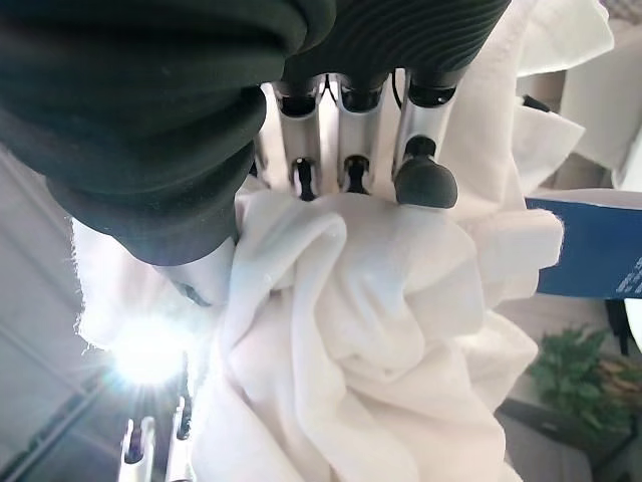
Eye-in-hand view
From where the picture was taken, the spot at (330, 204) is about 116 mm away.
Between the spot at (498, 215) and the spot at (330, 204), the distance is 83 mm.
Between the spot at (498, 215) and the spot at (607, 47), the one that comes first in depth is the spot at (498, 215).
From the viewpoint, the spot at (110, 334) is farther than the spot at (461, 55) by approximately 41 mm.
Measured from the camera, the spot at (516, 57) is 142 mm away.
